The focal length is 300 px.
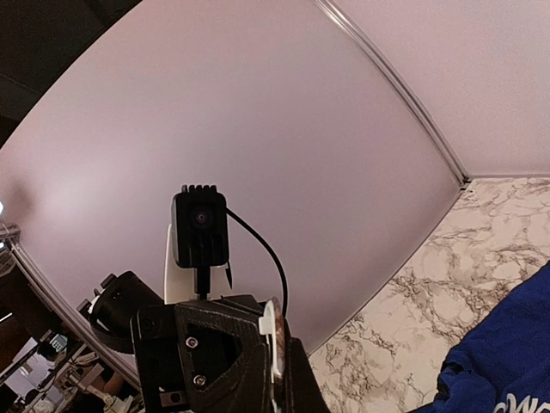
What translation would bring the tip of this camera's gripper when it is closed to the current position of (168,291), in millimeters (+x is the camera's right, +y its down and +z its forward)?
(-69, 7, 96)

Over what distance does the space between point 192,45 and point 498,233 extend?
79.0cm

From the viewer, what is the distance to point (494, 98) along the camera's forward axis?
467mm

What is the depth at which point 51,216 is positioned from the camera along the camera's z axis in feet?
1.962

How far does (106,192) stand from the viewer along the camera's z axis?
617 millimetres

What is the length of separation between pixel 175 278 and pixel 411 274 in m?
0.560

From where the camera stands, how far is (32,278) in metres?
0.580

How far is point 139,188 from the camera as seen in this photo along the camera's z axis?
0.627m

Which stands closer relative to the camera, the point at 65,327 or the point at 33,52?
the point at 65,327

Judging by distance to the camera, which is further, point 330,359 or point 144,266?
point 144,266

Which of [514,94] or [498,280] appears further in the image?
[514,94]

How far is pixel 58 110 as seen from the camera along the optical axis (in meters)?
0.590

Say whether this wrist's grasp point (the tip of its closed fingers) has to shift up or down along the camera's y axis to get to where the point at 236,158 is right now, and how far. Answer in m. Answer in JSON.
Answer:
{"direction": "up", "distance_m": 0.154}

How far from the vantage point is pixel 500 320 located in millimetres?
314

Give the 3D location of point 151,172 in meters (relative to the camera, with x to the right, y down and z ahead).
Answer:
(-0.261, -0.072, 0.630)

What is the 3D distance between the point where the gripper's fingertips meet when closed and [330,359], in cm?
55.6

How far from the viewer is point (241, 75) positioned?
2.132 feet

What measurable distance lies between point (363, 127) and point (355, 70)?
6.13 inches

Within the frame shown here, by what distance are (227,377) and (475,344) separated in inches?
15.21

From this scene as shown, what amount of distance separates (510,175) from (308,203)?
50.2 centimetres

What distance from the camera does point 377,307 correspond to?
58.6 cm

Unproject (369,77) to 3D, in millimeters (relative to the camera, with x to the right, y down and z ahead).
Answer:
(264, -329, 694)

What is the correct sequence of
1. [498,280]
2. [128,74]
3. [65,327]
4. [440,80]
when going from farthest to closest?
[65,327] > [128,74] > [440,80] > [498,280]

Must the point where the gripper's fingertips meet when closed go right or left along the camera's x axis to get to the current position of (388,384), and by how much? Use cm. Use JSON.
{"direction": "right", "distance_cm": 19.7}

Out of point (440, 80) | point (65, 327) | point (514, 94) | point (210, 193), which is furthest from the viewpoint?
point (65, 327)

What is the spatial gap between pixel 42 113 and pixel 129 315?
2.217ft

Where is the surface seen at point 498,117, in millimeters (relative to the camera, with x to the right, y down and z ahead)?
(501, -188, 488)
